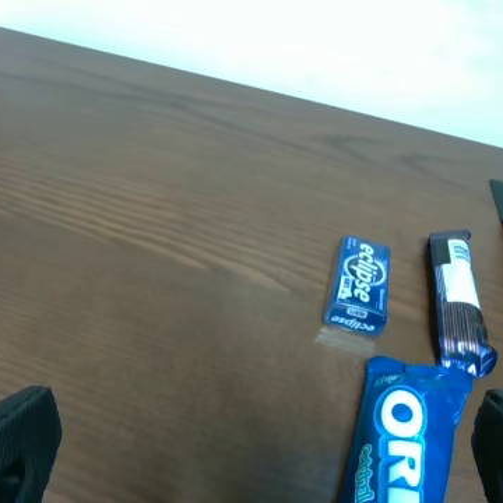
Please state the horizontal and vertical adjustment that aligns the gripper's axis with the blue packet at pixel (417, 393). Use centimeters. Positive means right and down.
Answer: [8.0, 9.6]
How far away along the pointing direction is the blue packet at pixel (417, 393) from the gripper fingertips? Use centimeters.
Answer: 10.8
